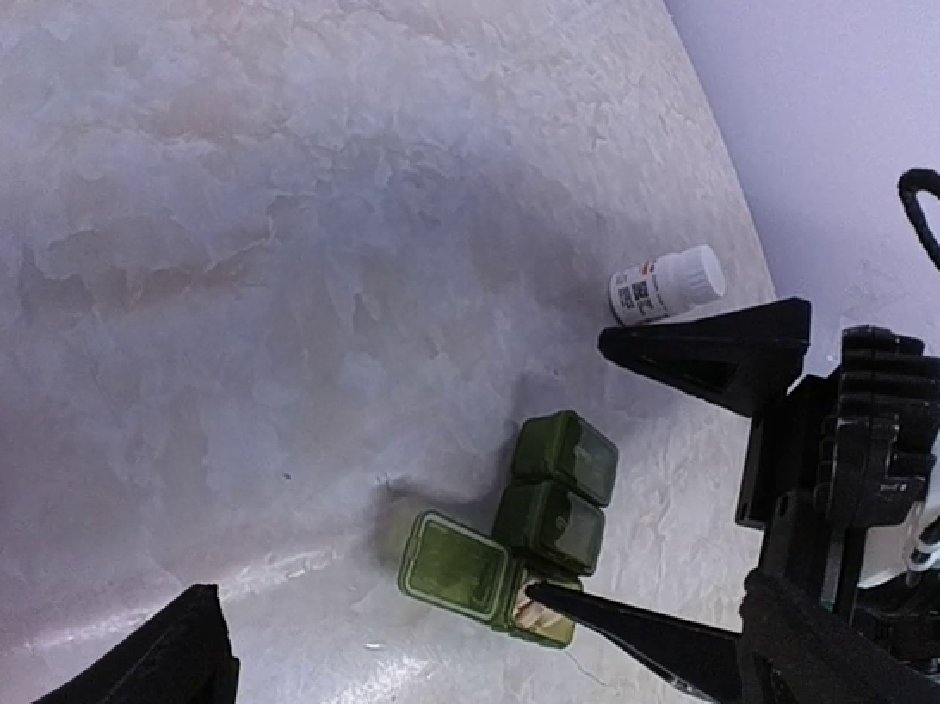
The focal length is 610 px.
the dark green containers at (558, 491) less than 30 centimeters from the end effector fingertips Yes
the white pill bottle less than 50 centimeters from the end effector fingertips Yes
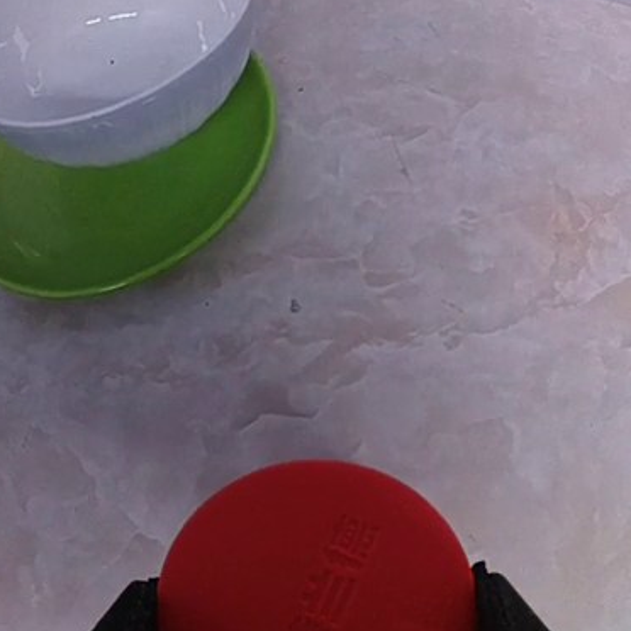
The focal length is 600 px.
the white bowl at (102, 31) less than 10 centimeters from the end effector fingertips No
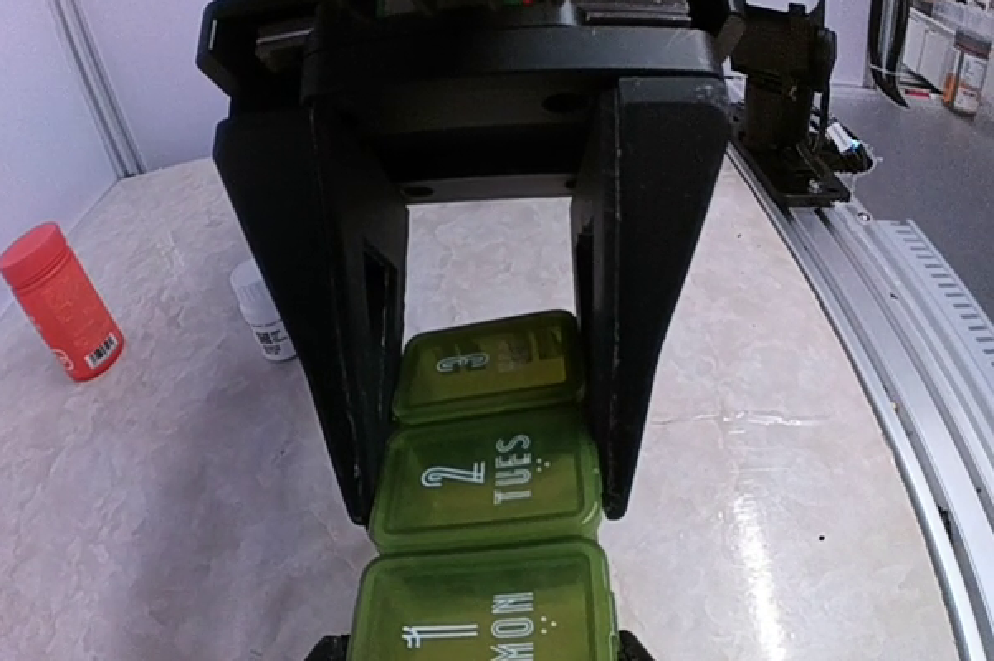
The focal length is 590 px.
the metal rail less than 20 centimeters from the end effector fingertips No
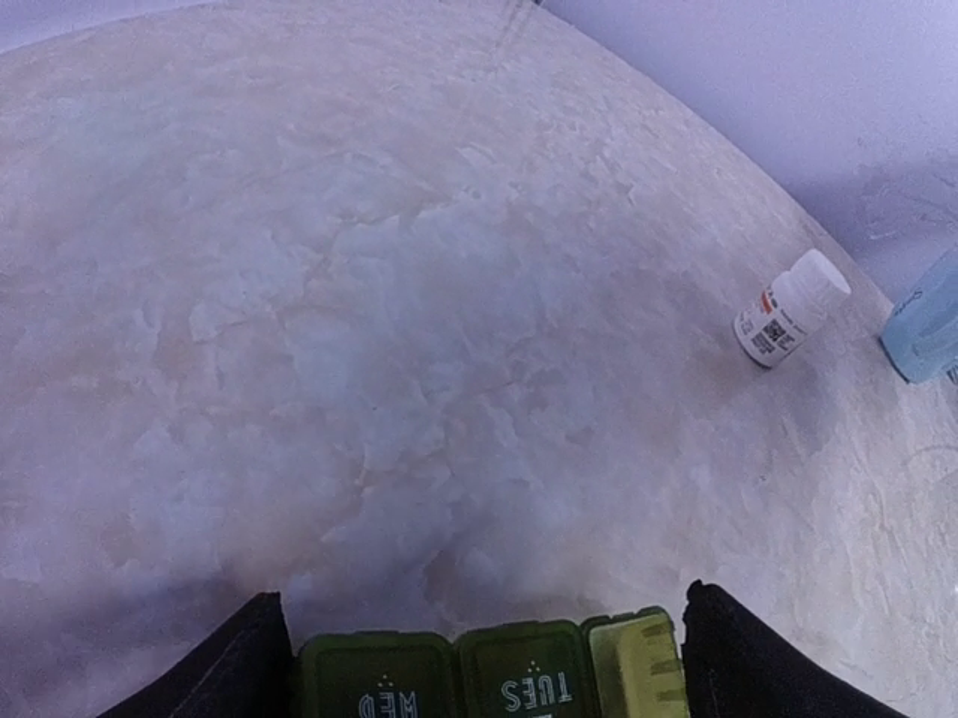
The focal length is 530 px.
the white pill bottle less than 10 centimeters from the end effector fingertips No
